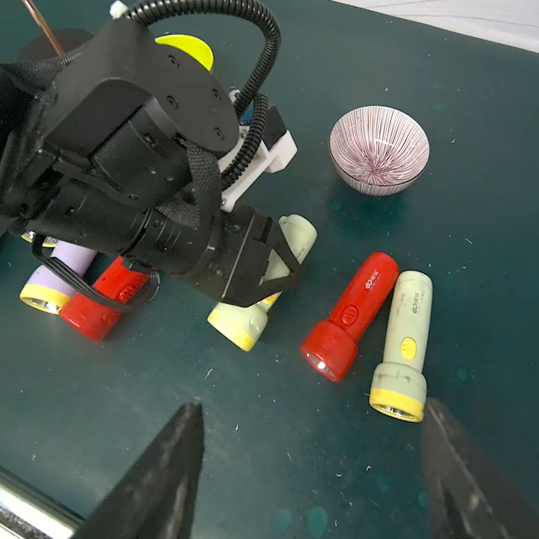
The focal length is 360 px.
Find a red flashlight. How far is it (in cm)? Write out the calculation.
Location: (331, 343)
Endpoints: (317, 369), (393, 260)
Apparent size = √((393 - 317)² + (369 - 260)²) = 133 px
Physical size ≈ 12.3 cm
Distance = focal length · physical size / apparent size = 360 · 12.3 / 133 = 33.3 cm
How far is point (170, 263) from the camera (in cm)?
23.1
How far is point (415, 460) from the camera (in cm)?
31.1
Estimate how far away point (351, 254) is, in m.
0.406
